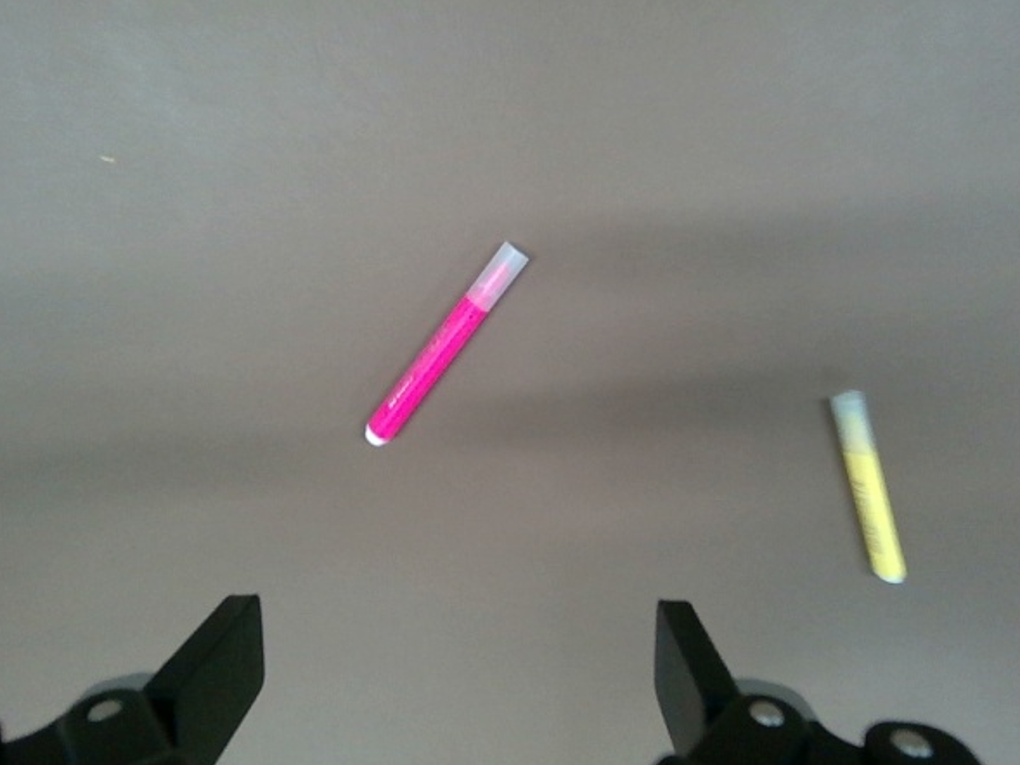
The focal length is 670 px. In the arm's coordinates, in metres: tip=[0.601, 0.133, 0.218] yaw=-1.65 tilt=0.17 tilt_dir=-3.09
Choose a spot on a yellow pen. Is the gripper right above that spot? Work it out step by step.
Yellow pen: pixel (870, 507)
Going straight down, the gripper lands at: (477, 369)
Error right in the picture ~ 0.234 m
Error up in the picture ~ -0.091 m
Picture right, in the arm's axes = (cos(yaw), sin(yaw)) = (cos(-1.65), sin(-1.65)) = (-0.079, -0.997)
Picture up, in the arm's axes = (-sin(yaw), cos(yaw)) = (0.997, -0.079)
Move = error right * picture right + error up * picture up = 0.234 * (-0.079, -0.997) + (-0.091) * (0.997, -0.079) = (-0.109, -0.226) m
Goal = tip + move = (0.601, 0.133) + (-0.109, -0.226) = (0.492, -0.093) m
Distance to move = sqrt((-0.109)**2 + (-0.226)**2) = 0.251 m
Lined up (within 0.02 m)? 0.251 >= 0.02, so no
